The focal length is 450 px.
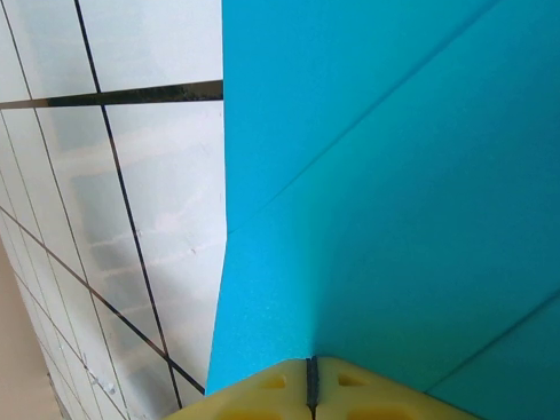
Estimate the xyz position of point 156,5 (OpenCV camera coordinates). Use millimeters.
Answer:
(-27, -45, 102)

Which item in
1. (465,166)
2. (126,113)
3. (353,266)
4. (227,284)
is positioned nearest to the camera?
(465,166)

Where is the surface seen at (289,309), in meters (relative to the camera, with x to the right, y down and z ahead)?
(0.002, 0.021, 0.094)

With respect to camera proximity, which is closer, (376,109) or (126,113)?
(376,109)

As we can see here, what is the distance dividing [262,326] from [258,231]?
25 mm

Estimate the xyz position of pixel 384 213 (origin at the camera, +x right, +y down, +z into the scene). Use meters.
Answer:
(0.015, 0.001, 0.066)

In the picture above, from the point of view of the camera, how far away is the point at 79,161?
19.0 centimetres

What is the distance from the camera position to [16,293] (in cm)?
63.4

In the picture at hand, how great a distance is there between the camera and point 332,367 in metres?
0.083

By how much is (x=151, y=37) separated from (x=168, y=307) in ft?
0.296

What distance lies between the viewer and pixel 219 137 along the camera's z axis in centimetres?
9.8

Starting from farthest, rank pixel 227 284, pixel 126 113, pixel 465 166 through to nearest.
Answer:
1. pixel 126 113
2. pixel 227 284
3. pixel 465 166

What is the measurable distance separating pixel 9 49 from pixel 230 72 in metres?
0.195

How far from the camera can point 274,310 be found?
0.099m

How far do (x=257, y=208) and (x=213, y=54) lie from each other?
32 millimetres

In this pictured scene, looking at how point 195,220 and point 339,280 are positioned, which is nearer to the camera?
point 339,280

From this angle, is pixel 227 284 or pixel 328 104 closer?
pixel 328 104

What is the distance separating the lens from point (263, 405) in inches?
2.78

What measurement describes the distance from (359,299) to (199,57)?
0.058 meters

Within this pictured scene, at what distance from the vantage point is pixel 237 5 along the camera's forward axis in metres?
0.078

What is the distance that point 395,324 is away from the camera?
0.233 feet

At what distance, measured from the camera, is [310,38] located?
6.7cm

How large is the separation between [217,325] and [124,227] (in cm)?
6.5
